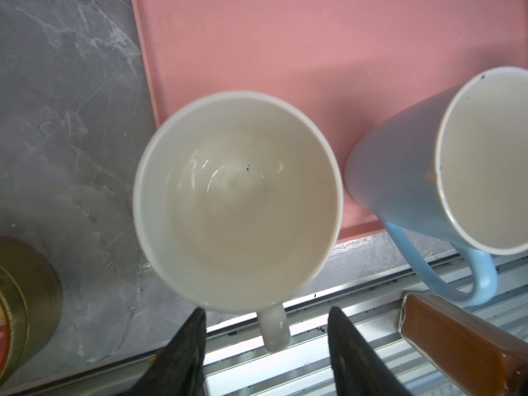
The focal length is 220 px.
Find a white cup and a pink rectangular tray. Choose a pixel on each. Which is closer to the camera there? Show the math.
White cup: at (239, 200), depth ≈ 18.0 cm
Pink rectangular tray: at (351, 59), depth ≈ 20.2 cm
Compare the depths: 18.0 < 20.2
Answer: white cup
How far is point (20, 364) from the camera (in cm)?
14.6
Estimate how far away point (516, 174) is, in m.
0.128
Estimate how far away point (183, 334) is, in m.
0.077
